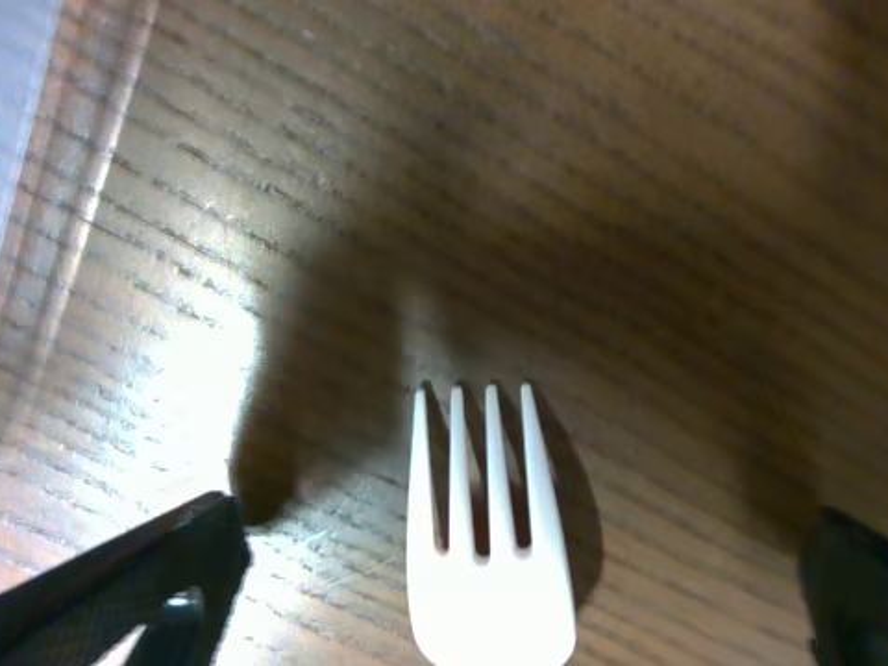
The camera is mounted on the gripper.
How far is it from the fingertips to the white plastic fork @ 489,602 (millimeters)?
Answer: approx. 8 millimeters
